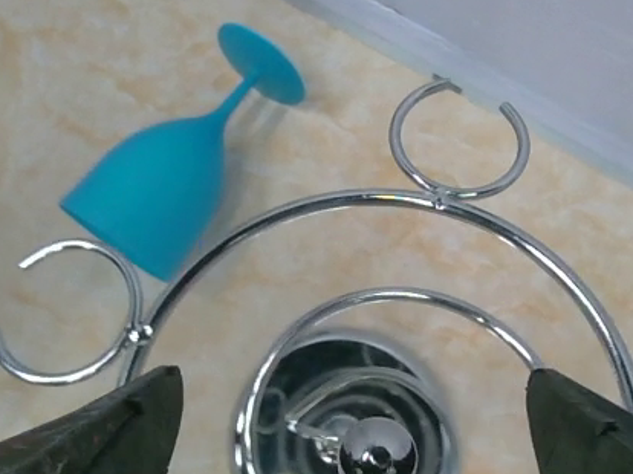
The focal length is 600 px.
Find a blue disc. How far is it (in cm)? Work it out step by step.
Pixel: (253, 55)
Opposite edges: (223, 25), (300, 102)
Span in the image = √((300 - 223)² + (102 - 25)²) = 109 px
Real span ≈ 7.3 cm
Distance from the camera = focal length × real span / span in the image = 600 × 7.3 / 109 = 40.2 cm
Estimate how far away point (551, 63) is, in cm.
43.5
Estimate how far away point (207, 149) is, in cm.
39.3
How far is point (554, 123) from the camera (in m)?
0.464
